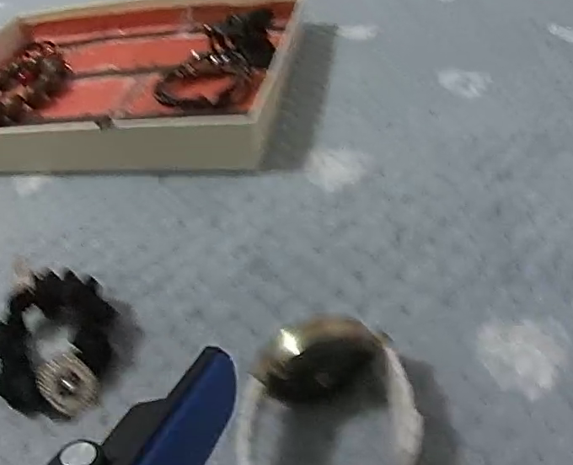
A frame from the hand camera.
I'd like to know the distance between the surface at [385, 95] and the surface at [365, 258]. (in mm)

156mm

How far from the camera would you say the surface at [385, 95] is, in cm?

34.6cm

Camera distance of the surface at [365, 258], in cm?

23.6cm

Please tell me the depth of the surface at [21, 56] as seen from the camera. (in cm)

48.6cm

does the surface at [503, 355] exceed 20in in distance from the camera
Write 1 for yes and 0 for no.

0

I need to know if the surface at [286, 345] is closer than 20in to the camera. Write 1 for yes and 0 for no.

1

